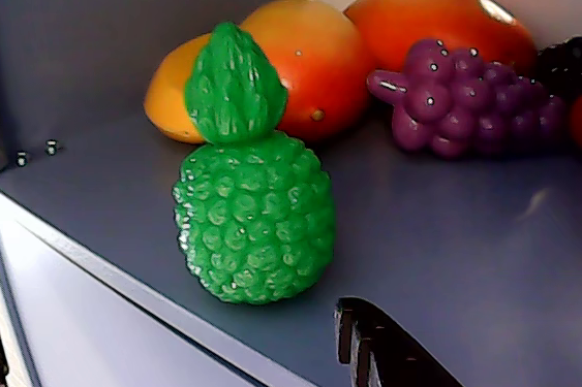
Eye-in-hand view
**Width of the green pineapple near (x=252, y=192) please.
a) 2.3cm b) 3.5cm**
b

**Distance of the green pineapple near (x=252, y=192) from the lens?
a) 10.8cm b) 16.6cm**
b

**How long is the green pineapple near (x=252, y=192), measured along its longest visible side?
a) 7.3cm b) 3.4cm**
a

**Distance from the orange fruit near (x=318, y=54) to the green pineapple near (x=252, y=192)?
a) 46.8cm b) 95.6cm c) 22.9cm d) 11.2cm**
d

